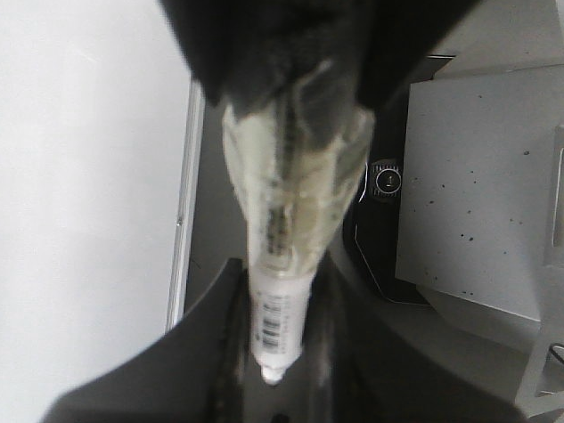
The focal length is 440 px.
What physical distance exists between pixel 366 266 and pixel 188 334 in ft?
3.01

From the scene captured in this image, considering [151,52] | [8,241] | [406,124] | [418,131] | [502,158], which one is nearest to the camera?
[8,241]

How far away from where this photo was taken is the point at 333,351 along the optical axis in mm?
88

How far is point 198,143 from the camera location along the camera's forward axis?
0.38 m

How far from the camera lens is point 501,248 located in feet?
1.86

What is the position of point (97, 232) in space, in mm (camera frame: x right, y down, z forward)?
(-133, 15, 318)

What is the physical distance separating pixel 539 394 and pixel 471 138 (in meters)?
0.35

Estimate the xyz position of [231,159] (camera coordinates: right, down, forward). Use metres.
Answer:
(-0.009, -0.009, 0.076)

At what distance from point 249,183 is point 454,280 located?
2.142 feet

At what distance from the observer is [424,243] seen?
0.75 meters

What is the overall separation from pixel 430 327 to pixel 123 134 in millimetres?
921

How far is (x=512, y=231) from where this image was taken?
0.55m

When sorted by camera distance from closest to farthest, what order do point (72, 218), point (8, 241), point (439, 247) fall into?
point (8, 241) → point (72, 218) → point (439, 247)

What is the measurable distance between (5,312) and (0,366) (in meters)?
0.03

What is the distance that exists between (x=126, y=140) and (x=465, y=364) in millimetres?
987

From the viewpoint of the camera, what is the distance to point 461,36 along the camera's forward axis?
1.00 metres

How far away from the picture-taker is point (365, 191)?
937 millimetres

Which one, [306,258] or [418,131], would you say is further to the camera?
[418,131]

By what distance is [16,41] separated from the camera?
0.25 meters

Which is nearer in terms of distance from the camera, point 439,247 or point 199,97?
point 199,97

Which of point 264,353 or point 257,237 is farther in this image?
point 264,353

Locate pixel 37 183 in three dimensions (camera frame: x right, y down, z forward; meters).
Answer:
(-0.154, -0.018, 0.277)

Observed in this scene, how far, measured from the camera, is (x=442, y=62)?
882 millimetres
